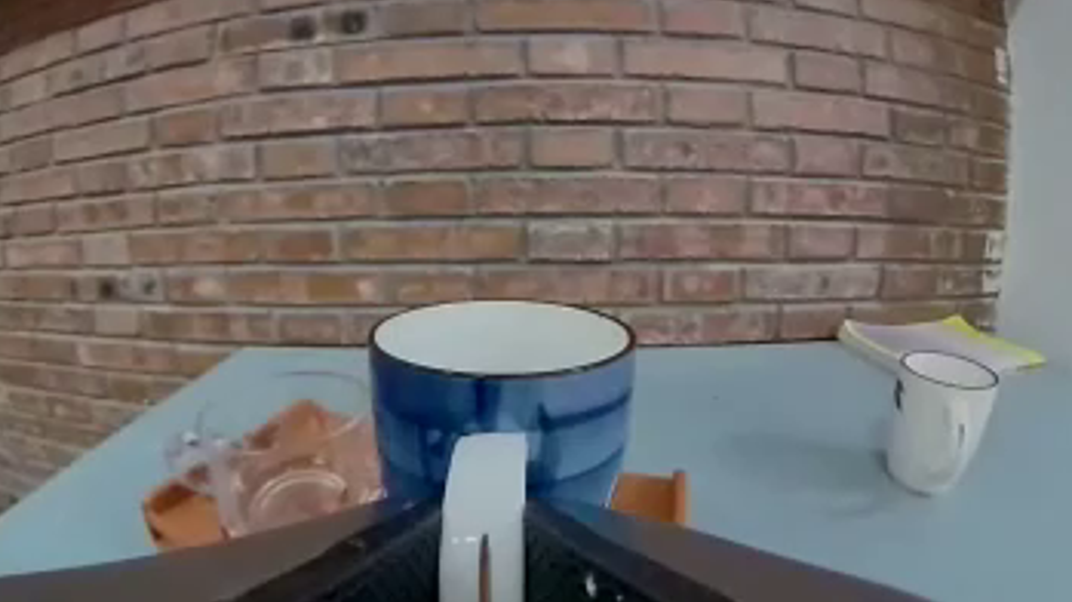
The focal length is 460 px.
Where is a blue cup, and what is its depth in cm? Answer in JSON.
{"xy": [575, 394], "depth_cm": 11.1}
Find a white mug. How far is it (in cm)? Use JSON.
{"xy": [480, 569], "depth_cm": 9.2}
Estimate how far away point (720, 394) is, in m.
0.46
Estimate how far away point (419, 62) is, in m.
0.55
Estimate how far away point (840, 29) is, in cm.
50.2
